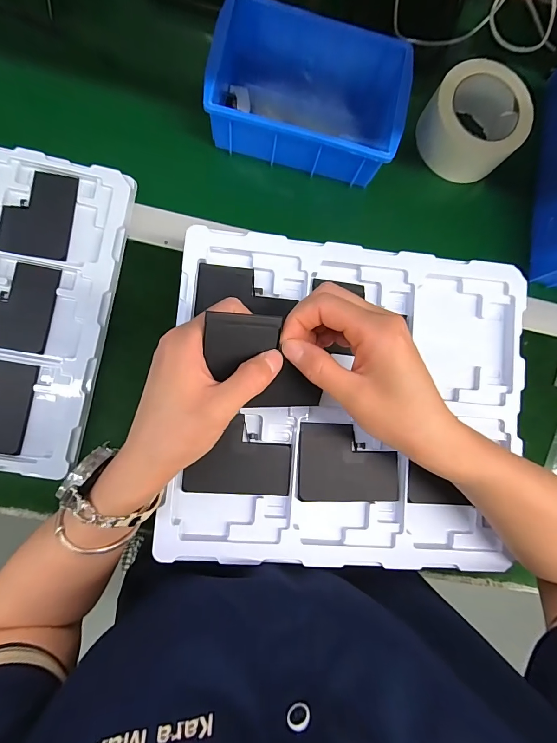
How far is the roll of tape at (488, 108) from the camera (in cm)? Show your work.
Opposite edges: (427, 167), (518, 76)
True span ≈ 15.1 cm
Span in the image = √((518 - 427)² + (167 - 76)²) = 129 px
Focal length ≈ 360 px
Distance from the camera = focal length × true span / span in the image = 360 × 15.1 / 129 = 42.1 cm
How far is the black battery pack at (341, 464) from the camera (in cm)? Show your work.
Opposite edges: (298, 462), (397, 462)
True span ≈ 8.8 cm
Span in the image = 397 - 298 = 99 px
Distance from the camera = focal length × true span / span in the image = 360 × 8.8 / 99 = 32.0 cm
